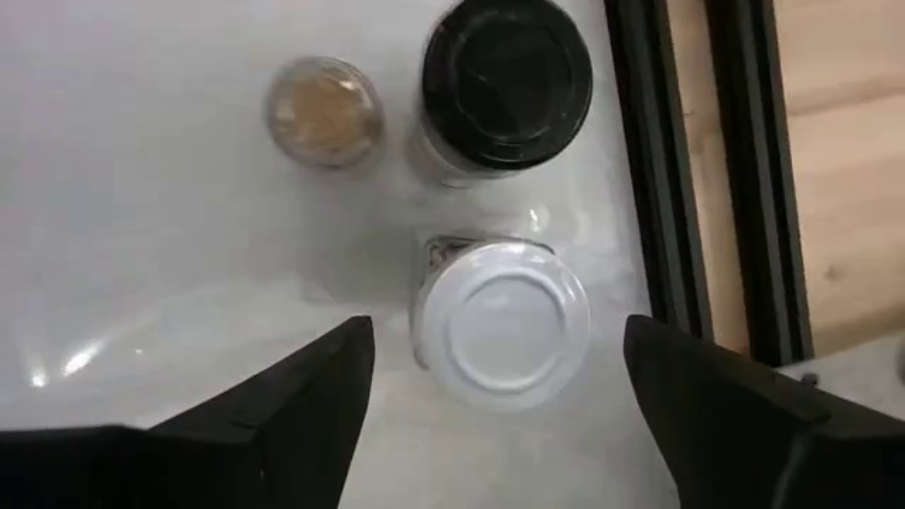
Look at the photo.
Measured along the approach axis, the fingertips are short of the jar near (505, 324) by 0.8 centimeters.
